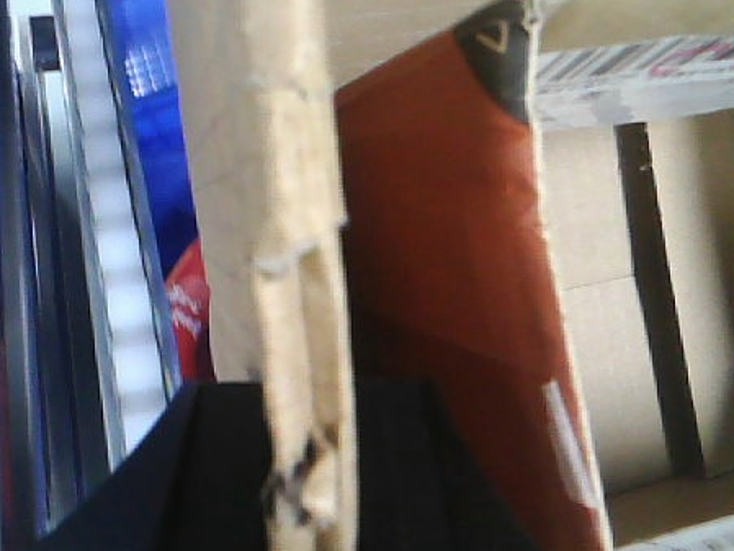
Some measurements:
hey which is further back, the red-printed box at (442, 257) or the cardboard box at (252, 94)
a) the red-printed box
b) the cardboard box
a) the red-printed box
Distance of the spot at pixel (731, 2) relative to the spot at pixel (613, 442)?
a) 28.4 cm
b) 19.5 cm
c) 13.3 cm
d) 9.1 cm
b) 19.5 cm
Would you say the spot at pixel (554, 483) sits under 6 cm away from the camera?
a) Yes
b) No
b) No
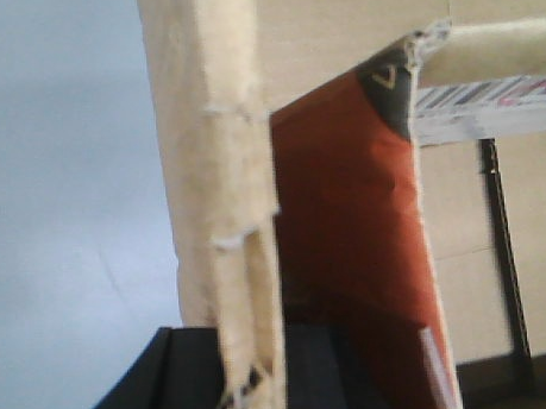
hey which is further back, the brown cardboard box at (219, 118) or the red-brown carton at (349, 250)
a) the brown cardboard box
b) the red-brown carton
b) the red-brown carton
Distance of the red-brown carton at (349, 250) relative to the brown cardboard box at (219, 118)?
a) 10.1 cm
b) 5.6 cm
b) 5.6 cm
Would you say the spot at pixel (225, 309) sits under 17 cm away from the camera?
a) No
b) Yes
b) Yes
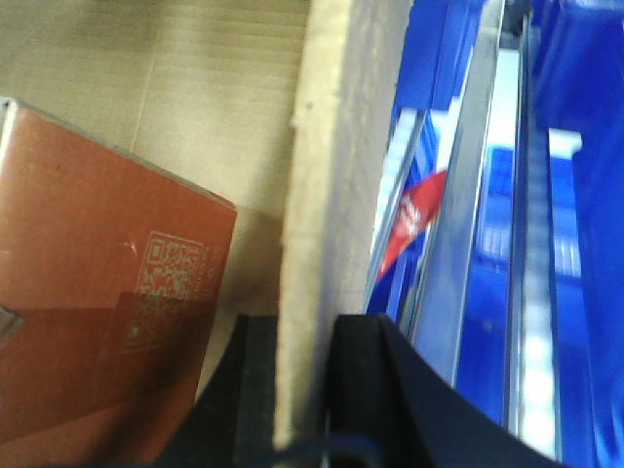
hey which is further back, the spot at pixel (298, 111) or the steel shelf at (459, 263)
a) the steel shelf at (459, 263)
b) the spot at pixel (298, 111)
a) the steel shelf at (459, 263)
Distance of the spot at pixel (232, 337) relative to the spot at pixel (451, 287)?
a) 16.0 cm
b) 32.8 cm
b) 32.8 cm
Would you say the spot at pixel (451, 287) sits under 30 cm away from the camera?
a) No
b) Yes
a) No
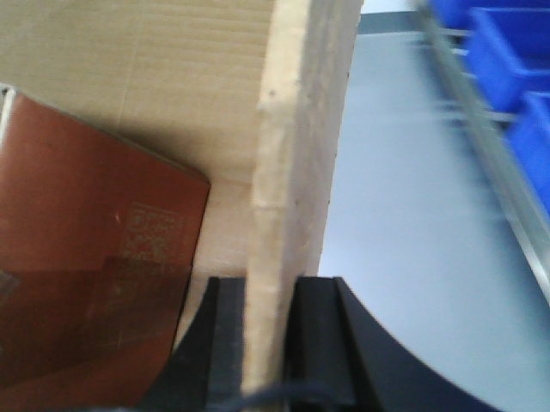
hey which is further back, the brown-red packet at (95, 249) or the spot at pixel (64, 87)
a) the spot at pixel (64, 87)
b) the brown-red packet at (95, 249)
a) the spot at pixel (64, 87)
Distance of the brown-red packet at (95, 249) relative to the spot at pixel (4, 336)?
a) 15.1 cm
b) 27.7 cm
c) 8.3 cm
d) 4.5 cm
d) 4.5 cm
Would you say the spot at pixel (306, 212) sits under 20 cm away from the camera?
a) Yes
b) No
a) Yes
